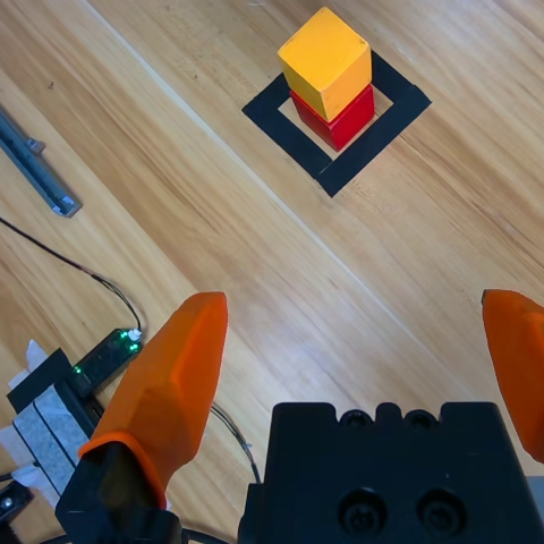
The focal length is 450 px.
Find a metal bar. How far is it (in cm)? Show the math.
Position in the image: (20, 147)
Endpoints: (10, 158), (32, 139)
Apparent span = sqrt((32 - 10)**2 + (158 - 139)**2) = 29 px
Real span ~ 2.2 cm
Depth = focal length * real span / apparent span = 450 * 2.2 / 29 = 34.1 cm
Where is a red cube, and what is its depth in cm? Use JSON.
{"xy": [341, 117], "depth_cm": 29.5}
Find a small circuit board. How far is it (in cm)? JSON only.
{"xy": [99, 356], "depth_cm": 32.1}
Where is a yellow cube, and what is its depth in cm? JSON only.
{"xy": [324, 50], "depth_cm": 25.5}
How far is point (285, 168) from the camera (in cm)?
33.4
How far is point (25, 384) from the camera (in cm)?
33.7
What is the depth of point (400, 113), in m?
0.328
